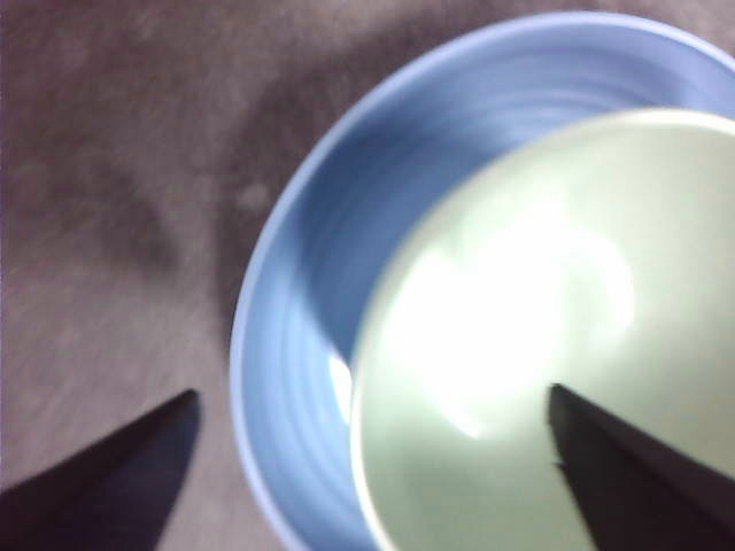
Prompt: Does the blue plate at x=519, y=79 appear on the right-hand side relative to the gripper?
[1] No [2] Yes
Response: [2] Yes

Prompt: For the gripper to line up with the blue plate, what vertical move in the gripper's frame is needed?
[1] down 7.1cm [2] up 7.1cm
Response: [2] up 7.1cm

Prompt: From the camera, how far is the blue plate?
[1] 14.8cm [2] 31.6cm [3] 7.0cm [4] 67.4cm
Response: [1] 14.8cm

